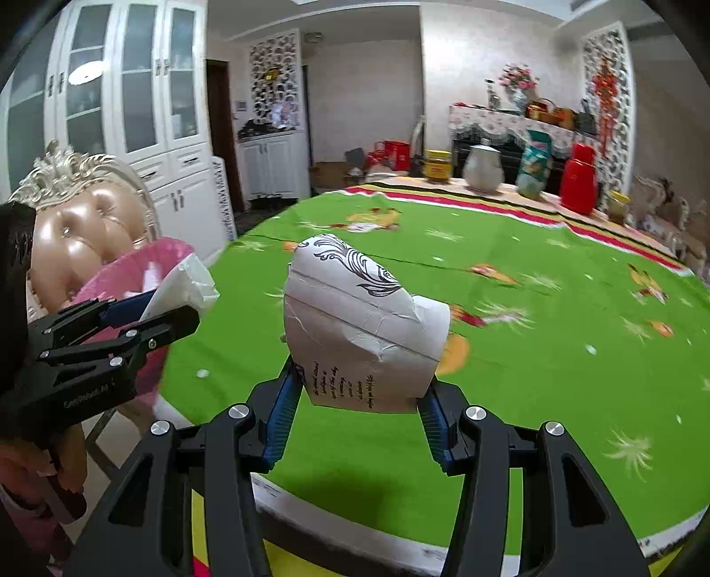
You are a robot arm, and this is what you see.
### Dragging the white teapot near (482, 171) to the right in the image: away from the centre or toward the centre?
Away from the centre.

### Would shoving the white teapot rightward bring it closer to the middle of the picture?
No.

